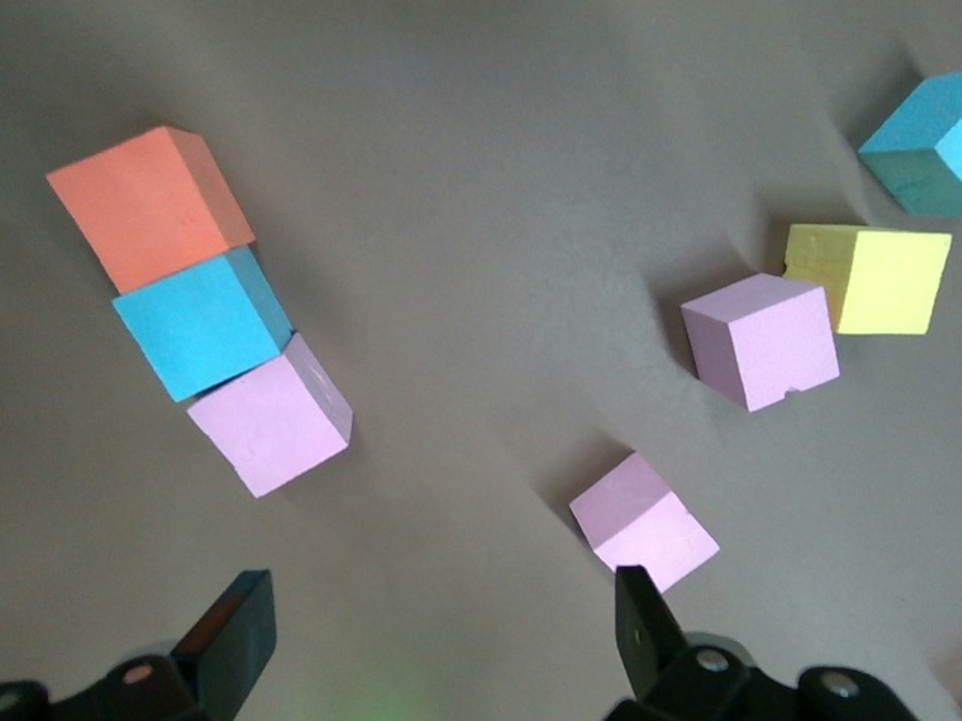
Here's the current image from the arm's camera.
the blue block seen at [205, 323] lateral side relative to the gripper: Left.
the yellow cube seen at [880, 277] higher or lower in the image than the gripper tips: Higher.
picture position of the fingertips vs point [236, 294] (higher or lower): Lower.
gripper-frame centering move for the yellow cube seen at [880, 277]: Right: 0.240 m, up: 0.089 m.
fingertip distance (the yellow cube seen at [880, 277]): 0.311 m.
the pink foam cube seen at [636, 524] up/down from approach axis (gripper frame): Down: 0.063 m.
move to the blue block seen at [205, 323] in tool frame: Left: 0.129 m, up: 0.064 m, forward: 0.139 m.
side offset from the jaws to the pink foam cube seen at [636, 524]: Right: 0.107 m.
